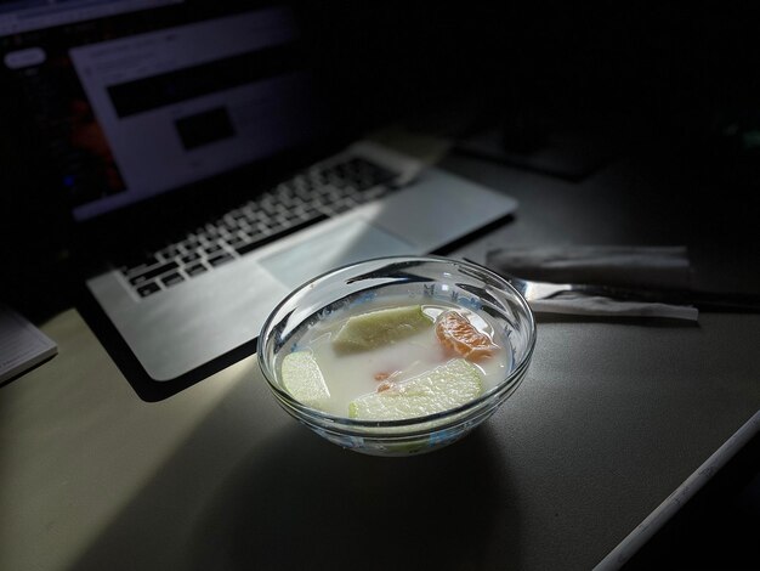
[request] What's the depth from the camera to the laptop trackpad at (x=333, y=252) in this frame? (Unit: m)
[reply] Around 0.648 m.
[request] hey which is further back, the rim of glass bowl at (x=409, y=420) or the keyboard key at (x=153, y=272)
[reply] The keyboard key.
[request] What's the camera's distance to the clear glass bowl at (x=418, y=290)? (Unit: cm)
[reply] Around 53.7 cm.
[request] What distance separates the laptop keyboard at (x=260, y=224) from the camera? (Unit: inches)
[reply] Around 27.3 in.
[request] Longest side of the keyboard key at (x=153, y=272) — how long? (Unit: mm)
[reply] Around 38 mm.
